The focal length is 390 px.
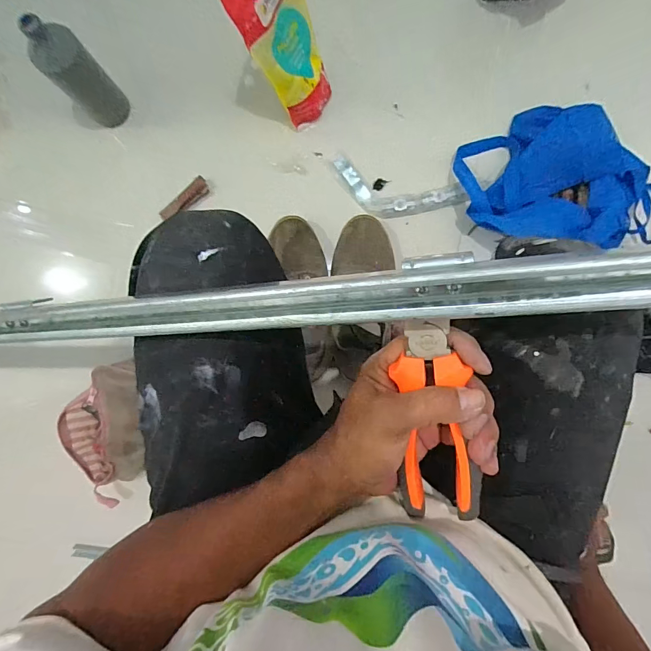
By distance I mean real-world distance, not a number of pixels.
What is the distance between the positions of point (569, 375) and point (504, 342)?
0.05m

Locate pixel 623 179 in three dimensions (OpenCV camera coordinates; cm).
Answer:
(50.3, -24.5, 66.3)

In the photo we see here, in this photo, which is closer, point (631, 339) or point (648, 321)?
point (631, 339)

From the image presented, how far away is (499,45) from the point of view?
2.419 ft

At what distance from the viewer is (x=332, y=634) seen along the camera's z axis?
0.646 feet

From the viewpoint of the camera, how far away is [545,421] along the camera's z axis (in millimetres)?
307

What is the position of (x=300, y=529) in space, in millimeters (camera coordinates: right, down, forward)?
(-19, 151, 288)

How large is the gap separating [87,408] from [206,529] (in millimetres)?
516

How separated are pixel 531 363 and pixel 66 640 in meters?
0.36

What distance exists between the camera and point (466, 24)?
754mm

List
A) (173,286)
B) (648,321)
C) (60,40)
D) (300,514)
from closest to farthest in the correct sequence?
(300,514), (173,286), (60,40), (648,321)

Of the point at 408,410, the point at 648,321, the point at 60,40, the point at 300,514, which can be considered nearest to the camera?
the point at 408,410

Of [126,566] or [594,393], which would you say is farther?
[594,393]

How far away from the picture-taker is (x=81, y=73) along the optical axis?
23.93 inches

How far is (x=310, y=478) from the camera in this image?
0.28 metres

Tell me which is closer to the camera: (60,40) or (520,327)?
(520,327)

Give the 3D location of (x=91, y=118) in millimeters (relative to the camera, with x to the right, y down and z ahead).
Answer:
(-421, -373, 699)

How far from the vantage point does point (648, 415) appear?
2.431 feet

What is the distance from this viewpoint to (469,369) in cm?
26.5

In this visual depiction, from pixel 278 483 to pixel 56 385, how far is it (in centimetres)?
113.7

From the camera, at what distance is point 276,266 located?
395 mm

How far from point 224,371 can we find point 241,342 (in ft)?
0.09
